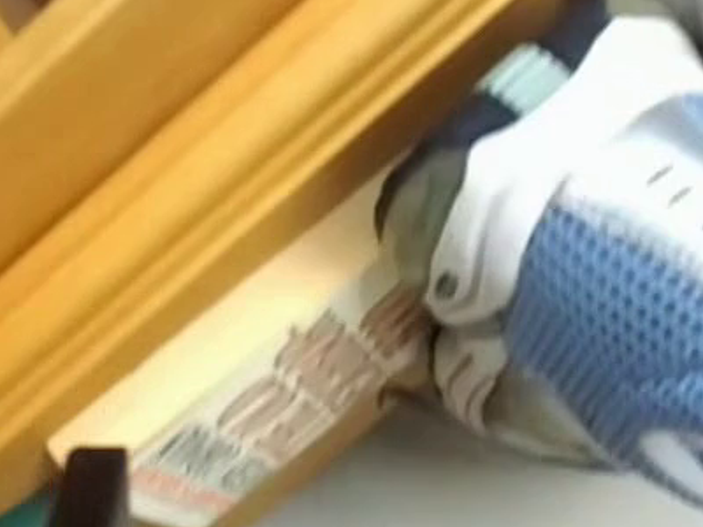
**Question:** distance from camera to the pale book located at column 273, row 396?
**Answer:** That's 373 mm.

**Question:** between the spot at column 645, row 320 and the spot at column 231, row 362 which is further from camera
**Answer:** Farther: the spot at column 231, row 362

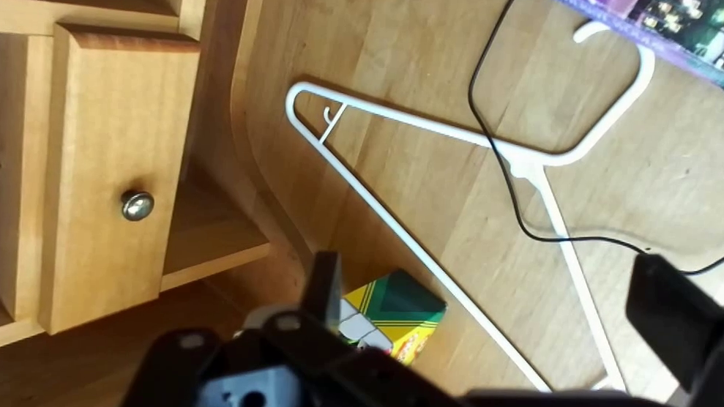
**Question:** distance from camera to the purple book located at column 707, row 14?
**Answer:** That's 296 mm.

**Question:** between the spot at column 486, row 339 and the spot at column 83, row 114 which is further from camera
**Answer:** Farther: the spot at column 486, row 339

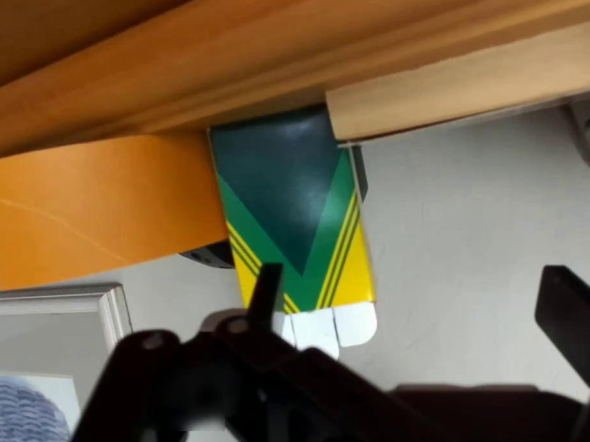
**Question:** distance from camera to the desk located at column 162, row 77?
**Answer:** That's 160 mm.

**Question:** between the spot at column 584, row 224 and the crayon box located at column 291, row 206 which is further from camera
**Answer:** Farther: the spot at column 584, row 224

